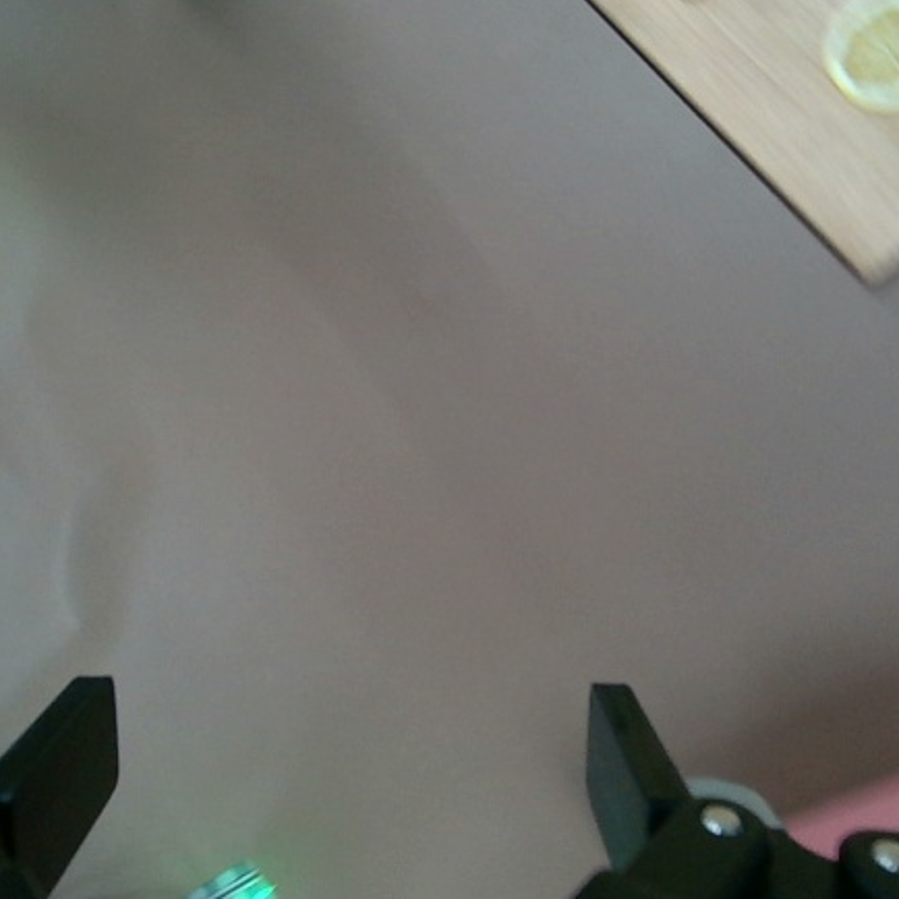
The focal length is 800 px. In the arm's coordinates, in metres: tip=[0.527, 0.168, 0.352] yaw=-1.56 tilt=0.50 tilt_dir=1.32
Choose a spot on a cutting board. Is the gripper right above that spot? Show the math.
Cutting board: at (885, 185)
Going straight down, the gripper lands at: (667, 505)
Offset right in the picture ≈ 0.116 m
Offset up in the picture ≈ 0.174 m
Picture right, in the arm's axes = (cos(yaw), sin(yaw)) = (cos(-1.56), sin(-1.56)) = (0.011, -1.000)
Picture up, in the arm's axes = (-sin(yaw), cos(yaw)) = (1.000, 0.011)
Move = offset right × picture right + offset up × picture up = 0.116 × (0.011, -1.000) + 0.174 × (1.000, 0.011) = (0.175, -0.114) m
Goal = tip + move = (0.527, 0.168) + (0.175, -0.114) = (0.702, 0.054) m
Distance to move = √(0.175² + (-0.114)²) = 0.209 m
Lined up (within 0.02 m)? 0.209 ≥ 0.02, so no
